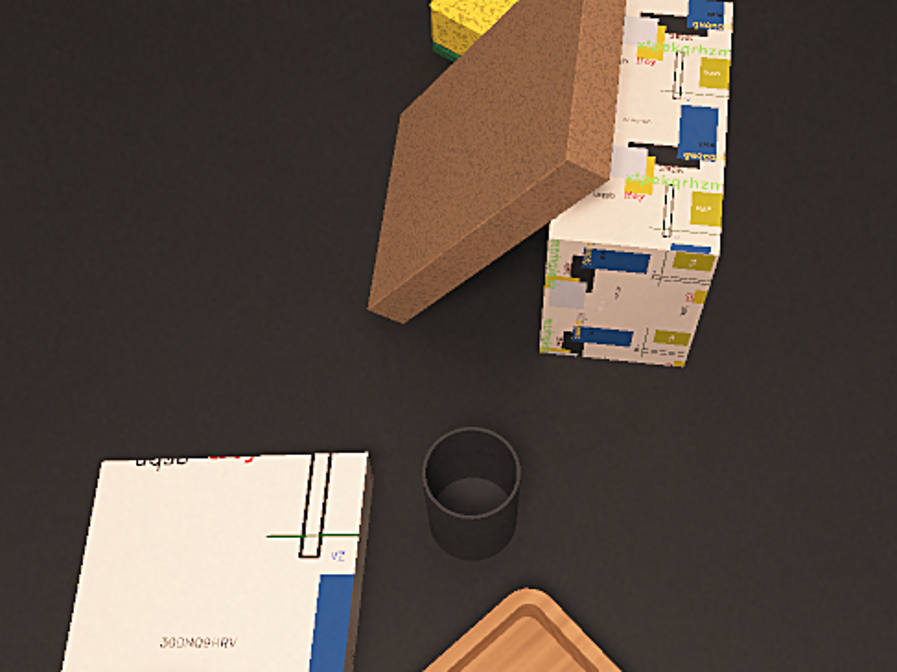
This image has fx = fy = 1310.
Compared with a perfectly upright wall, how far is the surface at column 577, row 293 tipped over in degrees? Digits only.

0

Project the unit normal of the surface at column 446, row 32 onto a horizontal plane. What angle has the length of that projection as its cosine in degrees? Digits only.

0

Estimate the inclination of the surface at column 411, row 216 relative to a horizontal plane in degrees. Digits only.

57

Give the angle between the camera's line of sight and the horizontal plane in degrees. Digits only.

63

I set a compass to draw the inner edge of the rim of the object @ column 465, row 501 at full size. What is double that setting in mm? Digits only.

31

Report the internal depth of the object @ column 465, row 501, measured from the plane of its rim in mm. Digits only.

45

